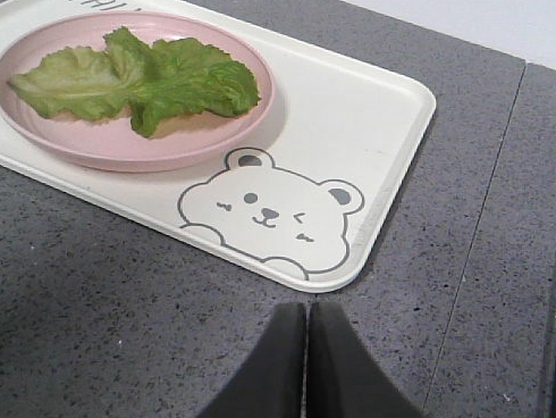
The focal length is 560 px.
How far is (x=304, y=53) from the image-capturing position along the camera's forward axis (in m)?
0.529

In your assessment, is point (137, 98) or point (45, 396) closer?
point (45, 396)

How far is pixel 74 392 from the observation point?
0.272m

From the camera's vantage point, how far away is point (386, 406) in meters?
0.079

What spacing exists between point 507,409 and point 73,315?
0.751 feet

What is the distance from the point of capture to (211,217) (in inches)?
14.28

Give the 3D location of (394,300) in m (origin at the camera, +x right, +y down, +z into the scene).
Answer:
(0.069, 0.054, 0.333)

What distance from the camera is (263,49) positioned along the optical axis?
0.529 meters

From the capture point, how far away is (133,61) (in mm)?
430

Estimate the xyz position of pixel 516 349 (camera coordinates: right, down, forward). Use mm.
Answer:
(135, 79, 317)

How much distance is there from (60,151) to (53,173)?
0.020m

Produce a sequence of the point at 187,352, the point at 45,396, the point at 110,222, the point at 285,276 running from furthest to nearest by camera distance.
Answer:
the point at 110,222
the point at 285,276
the point at 187,352
the point at 45,396

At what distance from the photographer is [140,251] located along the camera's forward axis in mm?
339

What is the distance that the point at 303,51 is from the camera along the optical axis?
529 mm

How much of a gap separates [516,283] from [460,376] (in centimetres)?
8.9

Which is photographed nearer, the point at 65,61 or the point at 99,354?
the point at 99,354

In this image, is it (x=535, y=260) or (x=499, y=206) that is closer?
(x=535, y=260)

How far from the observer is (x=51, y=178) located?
0.363 m

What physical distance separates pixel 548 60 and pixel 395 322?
405 millimetres

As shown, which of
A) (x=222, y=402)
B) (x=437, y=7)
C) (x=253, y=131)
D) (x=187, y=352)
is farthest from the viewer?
(x=437, y=7)

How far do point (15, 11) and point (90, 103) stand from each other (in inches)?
6.95

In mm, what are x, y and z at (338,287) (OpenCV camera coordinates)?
(35, 46, 328)

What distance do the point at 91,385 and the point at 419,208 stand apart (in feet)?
0.783
